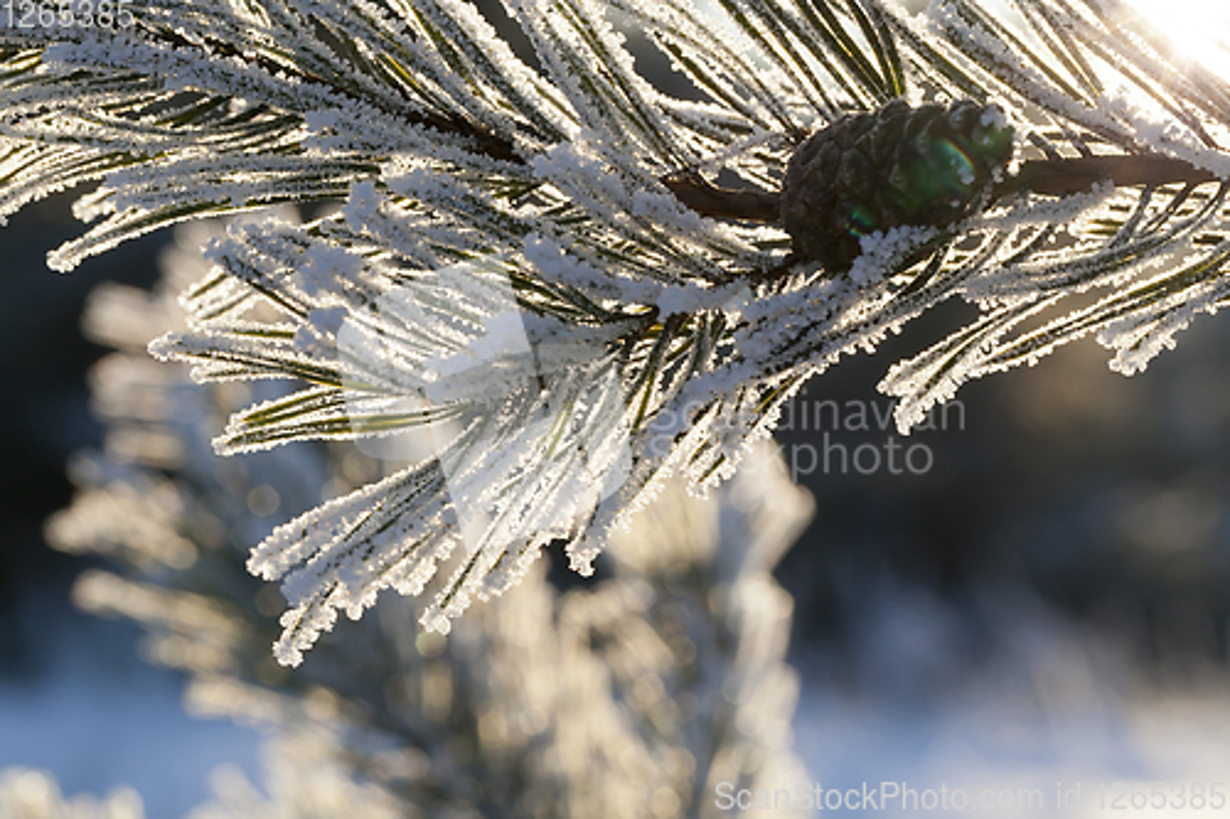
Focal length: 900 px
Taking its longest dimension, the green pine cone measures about 43 millimeters.
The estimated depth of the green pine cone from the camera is 157 millimeters.
